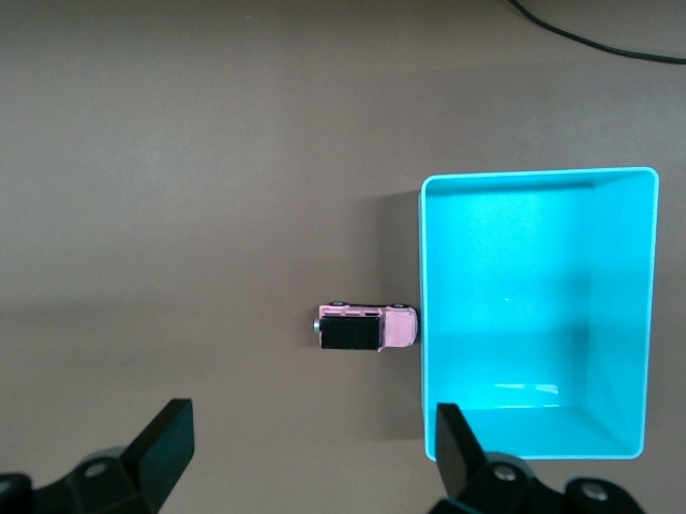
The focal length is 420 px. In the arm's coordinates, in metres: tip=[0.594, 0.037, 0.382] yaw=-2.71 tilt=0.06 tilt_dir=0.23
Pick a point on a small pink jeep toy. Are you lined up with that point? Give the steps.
Small pink jeep toy: at (344, 326)
Going straight down, the gripper lands at: (351, 273)
Offset right in the image ≈ -0.008 m
Offset up in the image ≈ -0.058 m
Image right, in the arm's axes = (cos(yaw), sin(yaw)) = (cos(-2.71), sin(-2.71)) = (-0.908, -0.418)
Image up, in the arm's axes = (-sin(yaw), cos(yaw)) = (0.418, -0.908)
Move = offset right * image right + offset up * image up = -0.008 * (-0.908, -0.418) + (-0.058) * (0.418, -0.908) = (-0.017, 0.056) m
Goal = tip + move = (0.594, 0.037) + (-0.017, 0.056) = (0.577, 0.093) m
Length of the move = sqrt((-0.017)^2 + 0.056^2) = 0.059 m
Lined up (within 0.02 m)? 0.059 >= 0.02, so no
